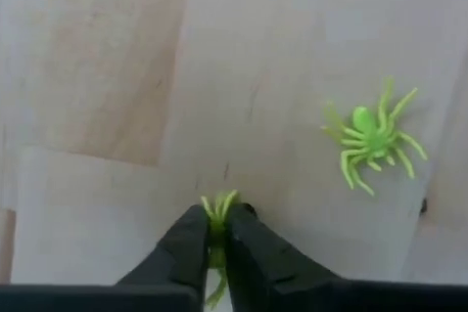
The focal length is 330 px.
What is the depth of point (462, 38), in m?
0.095
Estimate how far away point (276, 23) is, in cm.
9.5
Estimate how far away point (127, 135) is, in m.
0.102
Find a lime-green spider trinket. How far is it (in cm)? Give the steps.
Location: (218, 211)
Endpoints: (219, 193), (219, 300)
Size in pixels = 300 - 193 = 107 px
Physical size: about 3.6 cm
Distance from the camera = focal length * physical size / size in pixels = 330 * 3.6 / 107 = 11.1 cm
